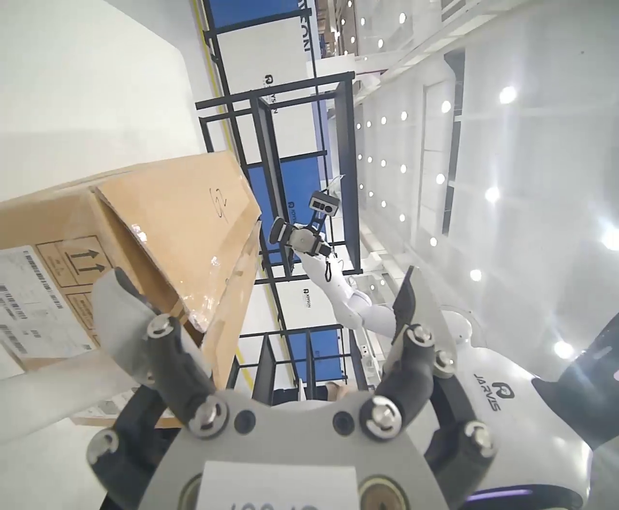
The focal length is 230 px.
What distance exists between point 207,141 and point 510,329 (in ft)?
18.16

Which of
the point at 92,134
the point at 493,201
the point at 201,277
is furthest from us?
the point at 493,201

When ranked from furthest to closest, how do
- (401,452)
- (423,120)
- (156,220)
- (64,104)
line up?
(423,120), (64,104), (156,220), (401,452)

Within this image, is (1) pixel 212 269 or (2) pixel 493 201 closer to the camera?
(1) pixel 212 269

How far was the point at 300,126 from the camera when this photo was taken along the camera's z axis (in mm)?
2675

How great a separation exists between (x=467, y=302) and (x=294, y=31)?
5.59 metres

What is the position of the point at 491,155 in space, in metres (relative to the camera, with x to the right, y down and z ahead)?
(3.666, -1.952, 4.117)

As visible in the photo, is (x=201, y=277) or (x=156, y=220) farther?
(x=201, y=277)

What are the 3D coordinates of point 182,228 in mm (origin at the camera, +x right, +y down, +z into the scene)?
(-94, -26, 190)

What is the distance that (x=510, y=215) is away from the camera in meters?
4.00

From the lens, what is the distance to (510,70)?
348.6 cm

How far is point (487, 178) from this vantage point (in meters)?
4.27

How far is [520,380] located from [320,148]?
286.0cm

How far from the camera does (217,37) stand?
2.26 meters

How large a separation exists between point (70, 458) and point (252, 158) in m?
3.06

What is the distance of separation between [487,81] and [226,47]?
4.66 meters

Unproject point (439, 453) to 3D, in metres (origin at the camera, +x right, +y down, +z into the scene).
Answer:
(0.043, 0.058, 0.064)

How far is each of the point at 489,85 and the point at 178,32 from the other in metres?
5.14

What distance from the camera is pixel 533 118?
337.2 centimetres

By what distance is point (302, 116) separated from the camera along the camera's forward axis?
2.62 meters

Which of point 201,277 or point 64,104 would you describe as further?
point 64,104

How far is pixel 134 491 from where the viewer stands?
0.180ft

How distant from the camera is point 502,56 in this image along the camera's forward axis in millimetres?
3543
